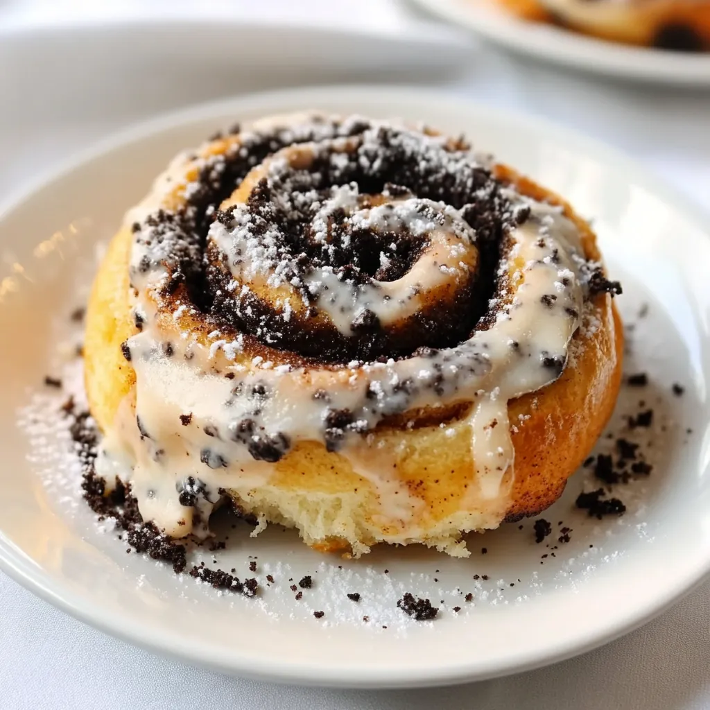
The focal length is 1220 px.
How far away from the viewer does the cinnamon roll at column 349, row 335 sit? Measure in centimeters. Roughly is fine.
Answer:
22 cm or so.
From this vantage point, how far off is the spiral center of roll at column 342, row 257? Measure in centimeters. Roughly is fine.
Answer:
The depth is 23 cm.
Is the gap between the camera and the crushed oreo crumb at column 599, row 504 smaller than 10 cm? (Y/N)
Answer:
N.
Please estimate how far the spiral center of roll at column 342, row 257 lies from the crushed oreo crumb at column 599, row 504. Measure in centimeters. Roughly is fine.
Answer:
It's about 7 cm.
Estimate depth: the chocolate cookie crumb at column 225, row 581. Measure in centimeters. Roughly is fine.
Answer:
Around 22 cm.
